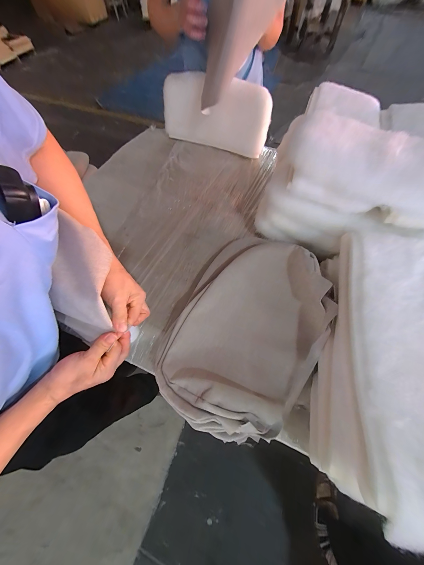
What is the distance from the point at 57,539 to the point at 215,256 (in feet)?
4.600

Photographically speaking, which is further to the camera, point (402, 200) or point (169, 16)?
point (169, 16)

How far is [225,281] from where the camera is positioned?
50.3cm

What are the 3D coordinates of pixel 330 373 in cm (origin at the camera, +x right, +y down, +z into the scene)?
(22.5, 17.3, 36.4)

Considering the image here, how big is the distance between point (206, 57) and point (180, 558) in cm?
194.3

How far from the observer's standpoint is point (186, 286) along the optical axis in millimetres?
559

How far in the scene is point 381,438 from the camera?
0.254 meters

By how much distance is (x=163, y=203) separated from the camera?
2.389 ft

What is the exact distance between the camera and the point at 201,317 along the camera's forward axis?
45.9 cm

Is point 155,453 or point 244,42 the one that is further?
point 155,453

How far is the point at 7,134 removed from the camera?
0.229 m

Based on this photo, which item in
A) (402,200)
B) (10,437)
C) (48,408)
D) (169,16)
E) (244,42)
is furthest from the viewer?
(169,16)

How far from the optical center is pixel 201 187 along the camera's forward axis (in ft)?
2.478

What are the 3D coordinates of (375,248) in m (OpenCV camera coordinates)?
(0.327, -0.069, 0.385)

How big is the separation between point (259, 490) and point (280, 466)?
148 mm

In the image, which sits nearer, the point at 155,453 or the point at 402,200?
the point at 402,200

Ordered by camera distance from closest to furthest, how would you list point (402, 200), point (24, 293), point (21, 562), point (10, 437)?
point (24, 293) → point (10, 437) → point (402, 200) → point (21, 562)

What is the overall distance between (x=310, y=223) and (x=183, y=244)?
0.381m

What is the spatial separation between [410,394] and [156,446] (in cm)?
118.4

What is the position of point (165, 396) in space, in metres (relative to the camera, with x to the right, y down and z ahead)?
(-0.086, 0.214, 0.360)

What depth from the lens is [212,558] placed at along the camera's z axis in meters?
0.790

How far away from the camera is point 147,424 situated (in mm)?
1025

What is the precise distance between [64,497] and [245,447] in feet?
2.919
